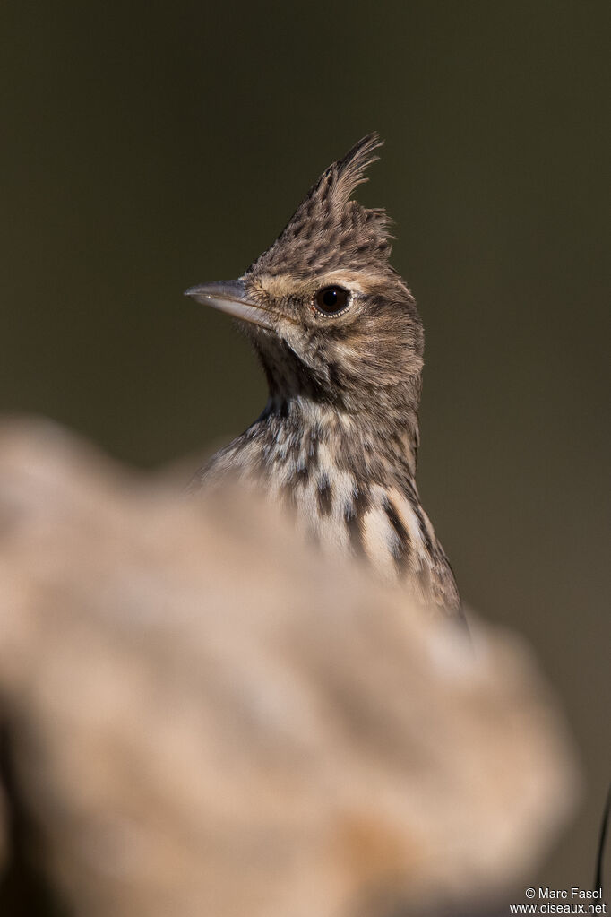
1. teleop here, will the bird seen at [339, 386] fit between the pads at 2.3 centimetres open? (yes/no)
No
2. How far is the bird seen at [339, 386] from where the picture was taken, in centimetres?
38.0
